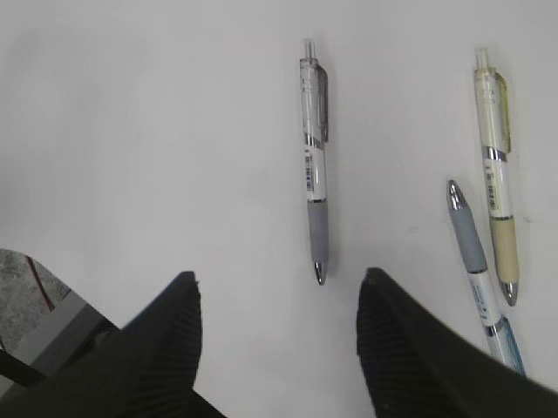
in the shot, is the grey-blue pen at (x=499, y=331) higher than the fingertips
no
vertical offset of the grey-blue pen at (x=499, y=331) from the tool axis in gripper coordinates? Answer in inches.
down: 4.3 in
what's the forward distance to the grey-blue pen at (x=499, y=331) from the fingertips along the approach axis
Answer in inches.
3.8 in
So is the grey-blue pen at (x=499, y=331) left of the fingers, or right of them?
right
